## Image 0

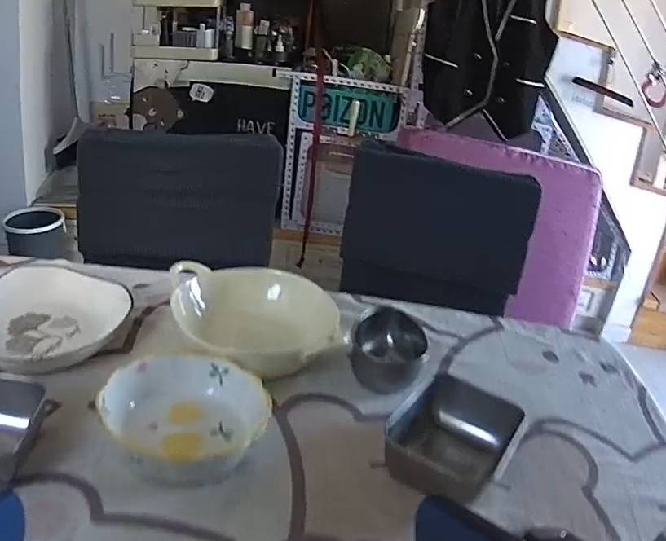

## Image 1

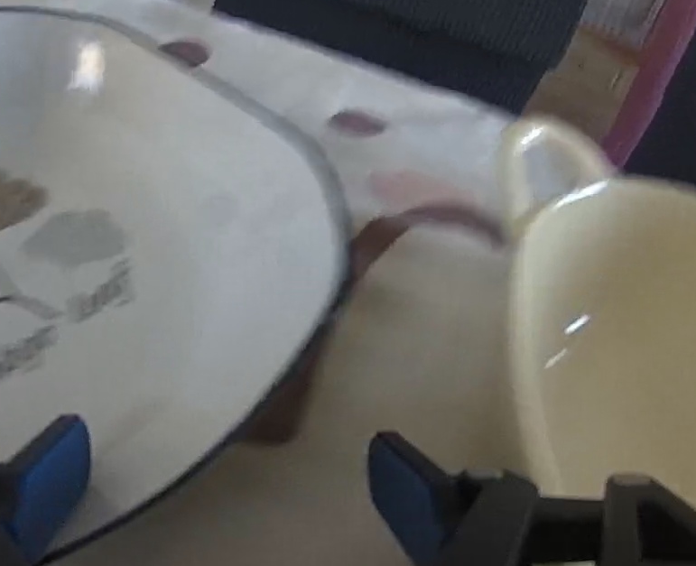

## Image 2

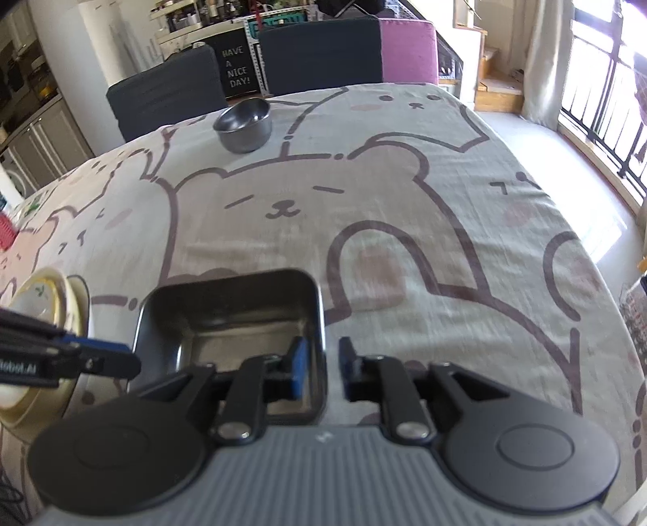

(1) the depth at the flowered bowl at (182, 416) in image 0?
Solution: 0.529 m
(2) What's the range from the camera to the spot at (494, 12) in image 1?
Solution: 0.746 m
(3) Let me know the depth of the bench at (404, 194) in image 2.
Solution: 0.302 m
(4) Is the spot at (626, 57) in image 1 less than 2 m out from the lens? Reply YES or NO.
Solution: YES
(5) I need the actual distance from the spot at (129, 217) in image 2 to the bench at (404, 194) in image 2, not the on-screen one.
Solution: 0.357 m
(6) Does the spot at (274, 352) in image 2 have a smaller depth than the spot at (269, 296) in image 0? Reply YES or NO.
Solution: YES
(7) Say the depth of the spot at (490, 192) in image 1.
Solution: 0.373 m
